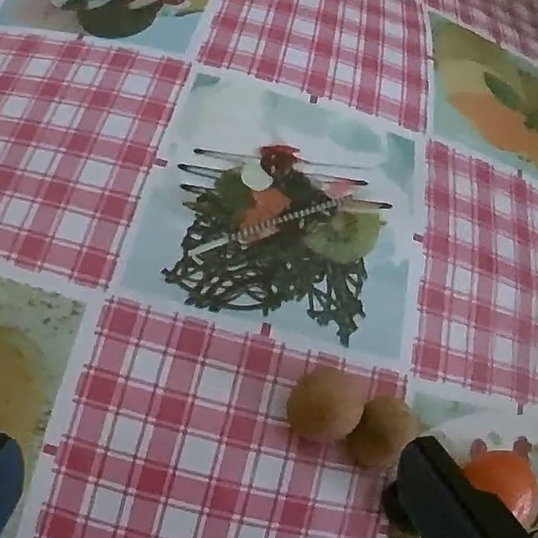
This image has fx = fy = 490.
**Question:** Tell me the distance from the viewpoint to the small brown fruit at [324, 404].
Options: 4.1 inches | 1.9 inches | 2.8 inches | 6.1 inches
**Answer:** 6.1 inches

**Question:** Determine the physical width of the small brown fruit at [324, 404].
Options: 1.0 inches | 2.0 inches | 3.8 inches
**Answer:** 1.0 inches

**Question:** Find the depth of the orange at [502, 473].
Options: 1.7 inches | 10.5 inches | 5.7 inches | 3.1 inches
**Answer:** 5.7 inches

